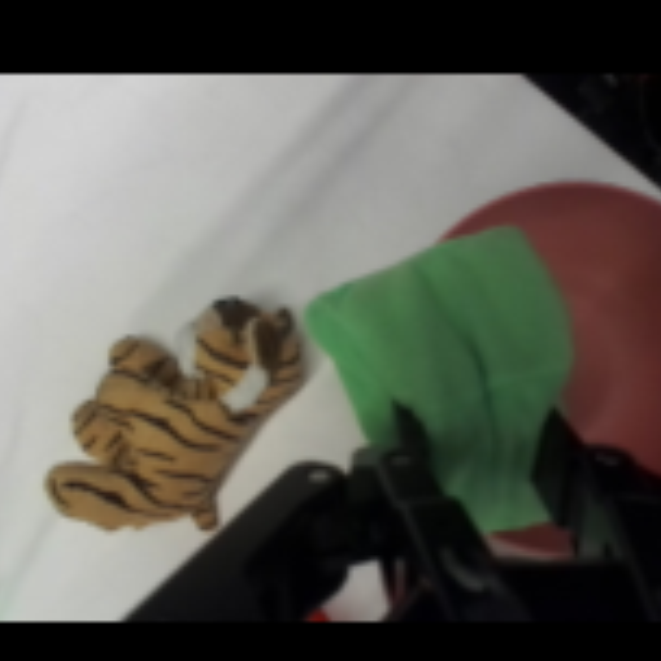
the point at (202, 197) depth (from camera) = 32.4cm
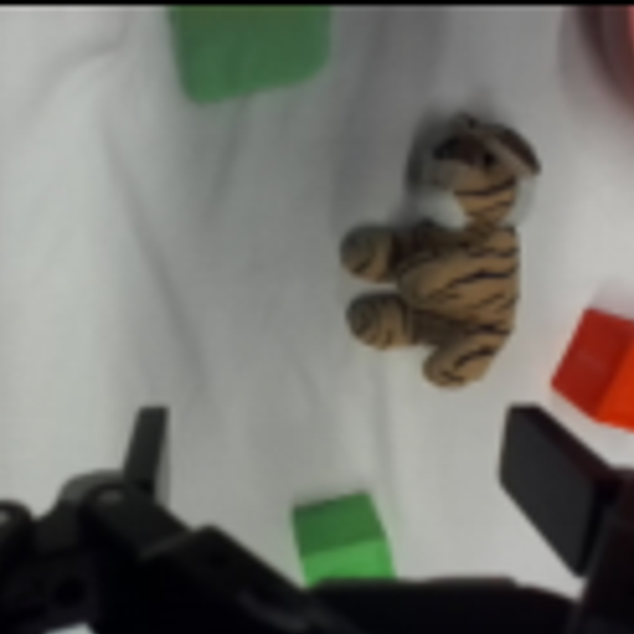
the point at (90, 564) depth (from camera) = 9.6cm
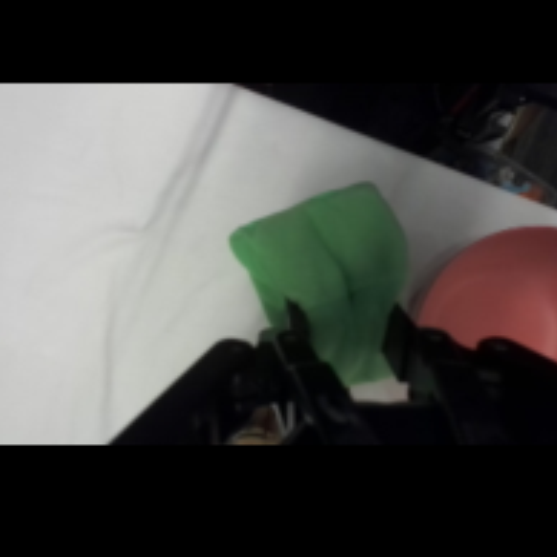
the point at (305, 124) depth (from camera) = 31.3cm
